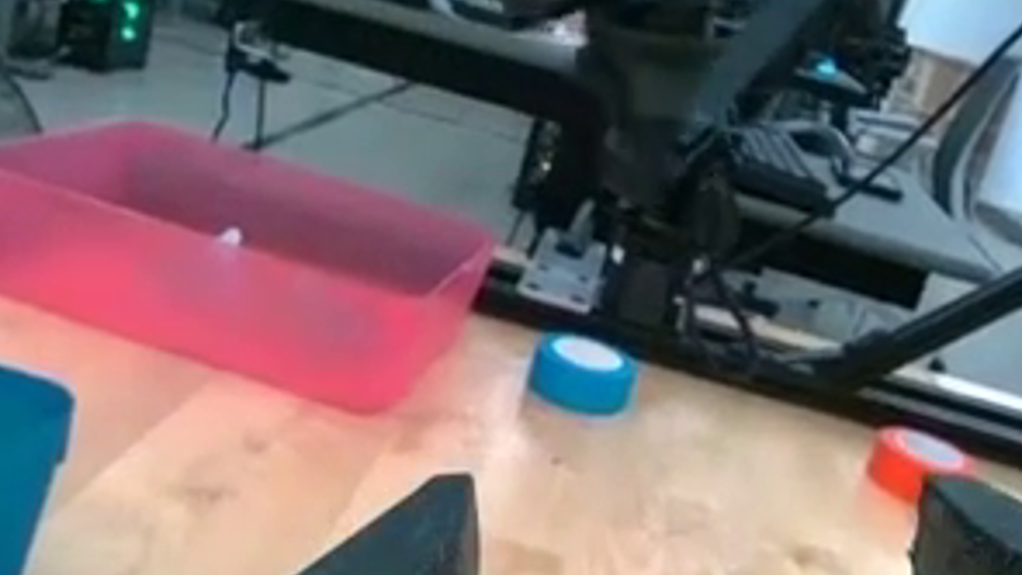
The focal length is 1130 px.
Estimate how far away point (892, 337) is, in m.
0.745
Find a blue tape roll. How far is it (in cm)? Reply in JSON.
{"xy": [580, 368], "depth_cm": 63.9}
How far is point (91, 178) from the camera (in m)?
0.680
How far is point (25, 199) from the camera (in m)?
0.553
